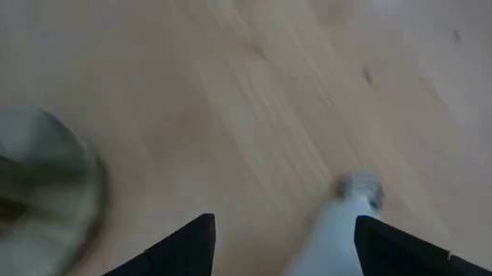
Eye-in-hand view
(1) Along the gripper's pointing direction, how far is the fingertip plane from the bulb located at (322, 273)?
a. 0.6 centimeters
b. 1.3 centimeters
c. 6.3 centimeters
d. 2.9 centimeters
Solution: d
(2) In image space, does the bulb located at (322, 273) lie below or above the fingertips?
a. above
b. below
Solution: b
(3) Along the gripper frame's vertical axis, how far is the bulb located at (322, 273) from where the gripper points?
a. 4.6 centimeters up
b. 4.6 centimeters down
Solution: b
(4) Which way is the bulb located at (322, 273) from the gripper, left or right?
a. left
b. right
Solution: b
